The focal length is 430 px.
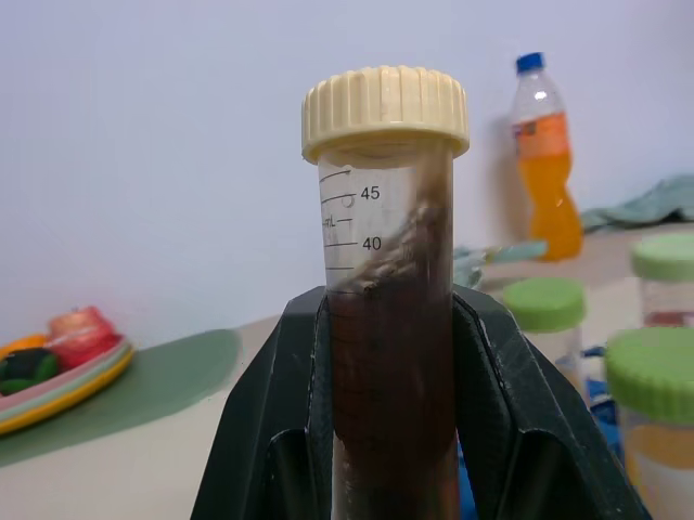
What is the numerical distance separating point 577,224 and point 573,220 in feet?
0.033

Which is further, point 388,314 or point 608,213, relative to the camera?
point 608,213

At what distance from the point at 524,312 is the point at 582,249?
444mm

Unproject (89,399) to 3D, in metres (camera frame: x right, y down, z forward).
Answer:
(-0.291, 0.157, 0.482)

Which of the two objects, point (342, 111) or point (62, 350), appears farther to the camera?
point (62, 350)

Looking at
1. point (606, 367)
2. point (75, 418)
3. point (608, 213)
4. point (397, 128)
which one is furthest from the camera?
point (608, 213)

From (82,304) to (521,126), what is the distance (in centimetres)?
60.8

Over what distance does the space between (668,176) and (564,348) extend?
605mm

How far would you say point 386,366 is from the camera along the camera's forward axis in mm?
77

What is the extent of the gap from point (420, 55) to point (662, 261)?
458 millimetres

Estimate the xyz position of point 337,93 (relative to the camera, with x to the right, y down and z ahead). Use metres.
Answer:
(-0.002, -0.029, 0.073)

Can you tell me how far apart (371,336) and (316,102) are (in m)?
0.043

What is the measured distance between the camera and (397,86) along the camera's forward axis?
0.234 ft

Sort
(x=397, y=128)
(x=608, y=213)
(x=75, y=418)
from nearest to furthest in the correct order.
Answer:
(x=397, y=128) → (x=75, y=418) → (x=608, y=213)

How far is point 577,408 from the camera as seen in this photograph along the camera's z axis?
0.059 metres

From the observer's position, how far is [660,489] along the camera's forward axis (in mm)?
131

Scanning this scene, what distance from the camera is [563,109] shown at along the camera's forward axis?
514mm

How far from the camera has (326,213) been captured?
8.3 cm

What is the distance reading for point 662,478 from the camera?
13.0 centimetres

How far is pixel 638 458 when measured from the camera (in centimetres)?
13.3

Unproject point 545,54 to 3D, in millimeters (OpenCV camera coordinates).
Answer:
(267, -278, 570)

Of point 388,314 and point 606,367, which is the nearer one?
point 388,314

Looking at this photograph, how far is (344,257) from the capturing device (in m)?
0.080
